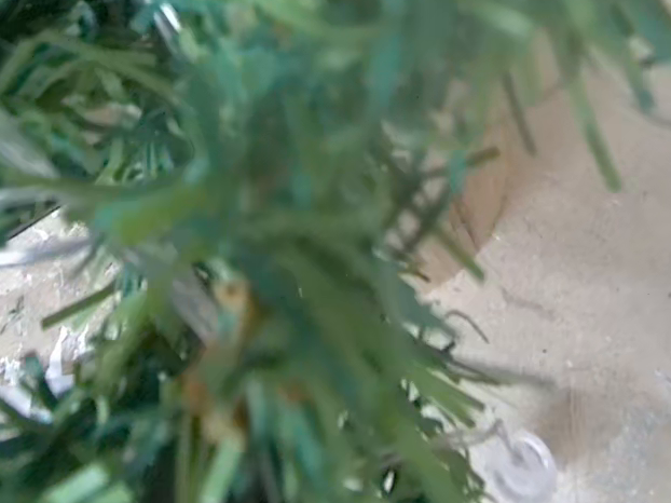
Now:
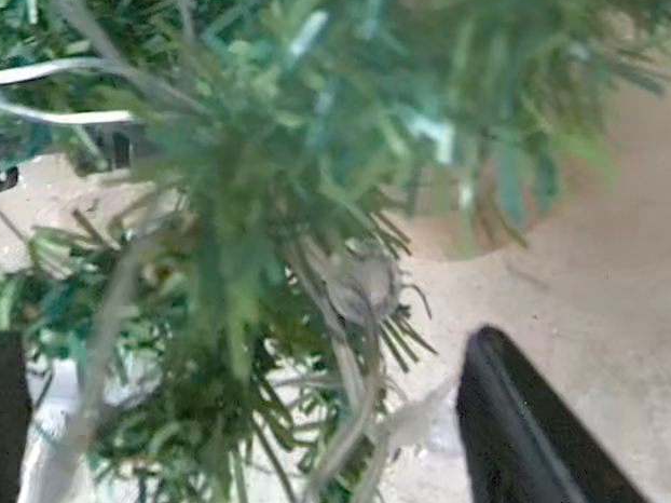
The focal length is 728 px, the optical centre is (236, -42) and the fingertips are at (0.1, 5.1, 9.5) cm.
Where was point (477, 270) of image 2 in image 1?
[475, 304]
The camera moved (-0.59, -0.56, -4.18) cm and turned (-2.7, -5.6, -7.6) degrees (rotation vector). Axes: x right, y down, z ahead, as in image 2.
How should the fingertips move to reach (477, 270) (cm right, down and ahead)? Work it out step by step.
Match in image 1: (475, 304)
Lens distortion: small
Corrected for the turn = (475, 304) rotated by (2.7, 5.6, 7.6) degrees = (503, 307)
Shift in y = 307 - 270 = 37 px
Pixels from centre = 307 - (-42) = 349 px
Depth = (focal length * move down - pixels from centre * move ahead) / shift = (728 * (-0.56) - 349 * (-4.18)) / 37 = (-407.68 - (-1458.82)) / 37 = 1051.14 / 37 = 28.4 cm
Right of the camera: about 9.4 cm
Down from the camera: about 11.4 cm
From the fingertips = (right, down, depth) - fingertips = (9.4, 11.4, 28.4) - (0.1, 5.1, 9.5) = (9.3, 6.3, 18.9) cm
Between the fingers? no
